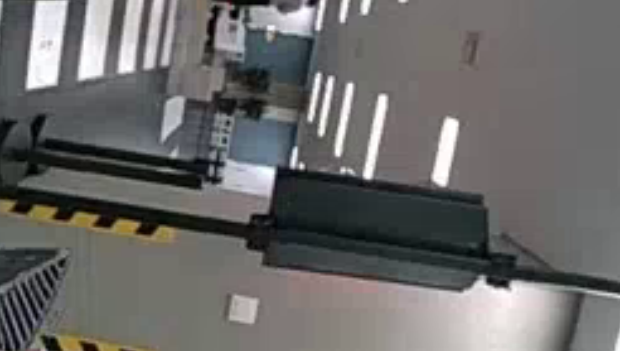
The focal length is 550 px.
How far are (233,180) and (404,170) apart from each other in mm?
6764

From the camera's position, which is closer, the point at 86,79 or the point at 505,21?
the point at 86,79

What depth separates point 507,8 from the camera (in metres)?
3.678

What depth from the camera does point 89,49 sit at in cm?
309.1

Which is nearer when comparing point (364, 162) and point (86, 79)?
point (86, 79)

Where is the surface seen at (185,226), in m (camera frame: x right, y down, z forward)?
(-0.381, 0.151, 1.647)

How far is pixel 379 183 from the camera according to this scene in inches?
70.78

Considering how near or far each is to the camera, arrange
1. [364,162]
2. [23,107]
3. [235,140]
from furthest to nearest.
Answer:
1. [235,140]
2. [364,162]
3. [23,107]

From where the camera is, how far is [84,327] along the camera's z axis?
239.4cm

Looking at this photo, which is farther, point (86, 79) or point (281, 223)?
point (86, 79)

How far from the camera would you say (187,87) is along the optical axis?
6483mm

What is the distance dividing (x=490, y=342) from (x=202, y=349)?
127.1 centimetres

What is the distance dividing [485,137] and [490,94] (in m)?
0.299

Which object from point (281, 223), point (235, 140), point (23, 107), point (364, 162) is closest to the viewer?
point (281, 223)

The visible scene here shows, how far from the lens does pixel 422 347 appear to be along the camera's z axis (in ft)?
8.346

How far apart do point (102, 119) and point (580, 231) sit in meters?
2.925

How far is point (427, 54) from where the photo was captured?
17.095ft

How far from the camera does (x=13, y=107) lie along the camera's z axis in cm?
223.3

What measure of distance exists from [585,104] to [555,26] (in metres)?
0.589

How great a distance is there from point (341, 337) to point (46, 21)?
1.969m

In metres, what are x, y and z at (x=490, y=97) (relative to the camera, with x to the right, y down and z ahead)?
(1.215, -0.542, 3.810)

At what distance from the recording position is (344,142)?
821.7cm

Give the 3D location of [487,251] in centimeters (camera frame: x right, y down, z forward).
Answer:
(54.9, 23.2, 179.6)
